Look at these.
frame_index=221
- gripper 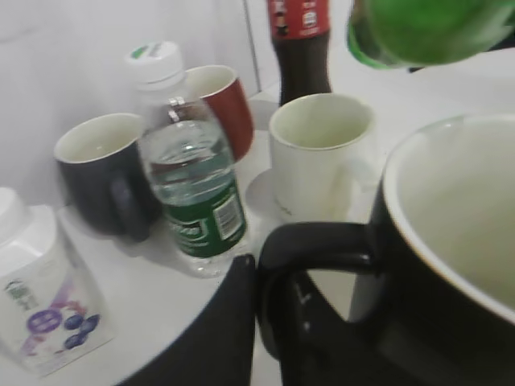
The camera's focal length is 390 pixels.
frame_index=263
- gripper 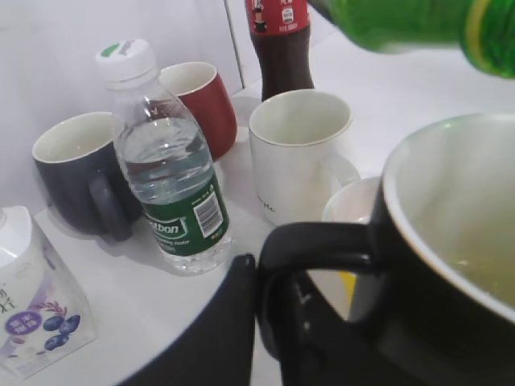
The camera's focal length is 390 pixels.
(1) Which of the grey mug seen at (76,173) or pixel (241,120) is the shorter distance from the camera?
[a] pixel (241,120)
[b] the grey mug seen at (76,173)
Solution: [b] the grey mug seen at (76,173)
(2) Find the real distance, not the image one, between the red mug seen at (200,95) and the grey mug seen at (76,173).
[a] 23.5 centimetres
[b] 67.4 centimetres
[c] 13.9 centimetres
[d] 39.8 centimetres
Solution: [c] 13.9 centimetres
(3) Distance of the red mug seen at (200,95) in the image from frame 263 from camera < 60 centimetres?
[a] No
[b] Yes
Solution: [b] Yes
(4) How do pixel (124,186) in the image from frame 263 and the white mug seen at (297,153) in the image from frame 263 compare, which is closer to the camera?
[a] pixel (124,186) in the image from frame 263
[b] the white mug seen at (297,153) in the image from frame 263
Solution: [b] the white mug seen at (297,153) in the image from frame 263
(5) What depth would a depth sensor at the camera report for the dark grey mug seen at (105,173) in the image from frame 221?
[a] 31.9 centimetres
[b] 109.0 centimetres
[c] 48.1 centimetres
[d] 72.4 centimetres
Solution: [a] 31.9 centimetres
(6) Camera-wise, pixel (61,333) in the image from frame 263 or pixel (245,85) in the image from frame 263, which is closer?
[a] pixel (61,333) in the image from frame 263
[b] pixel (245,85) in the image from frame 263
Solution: [a] pixel (61,333) in the image from frame 263
